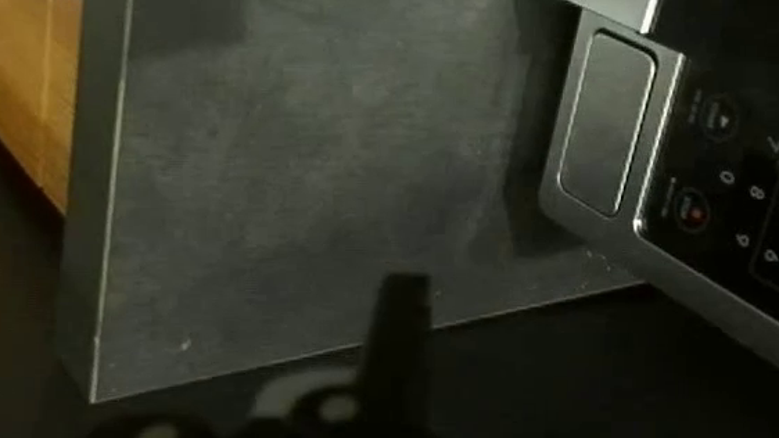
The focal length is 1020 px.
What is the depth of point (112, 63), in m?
0.33
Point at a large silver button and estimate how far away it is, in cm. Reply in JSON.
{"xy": [610, 125], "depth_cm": 39.2}
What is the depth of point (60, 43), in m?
0.47
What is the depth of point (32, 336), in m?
0.44
